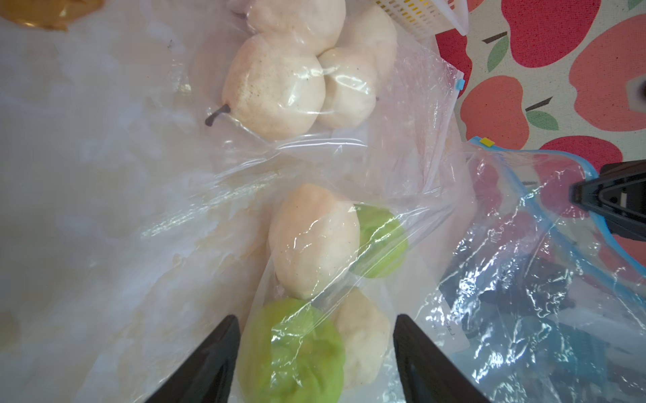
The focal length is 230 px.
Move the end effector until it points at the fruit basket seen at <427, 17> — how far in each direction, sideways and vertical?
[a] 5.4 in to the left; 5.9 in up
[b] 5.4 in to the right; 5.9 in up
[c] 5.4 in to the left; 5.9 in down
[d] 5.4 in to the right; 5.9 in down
b

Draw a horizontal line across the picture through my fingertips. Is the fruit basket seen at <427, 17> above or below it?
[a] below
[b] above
b

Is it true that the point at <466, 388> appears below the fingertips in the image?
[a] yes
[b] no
a

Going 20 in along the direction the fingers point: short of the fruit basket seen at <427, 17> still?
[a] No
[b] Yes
a

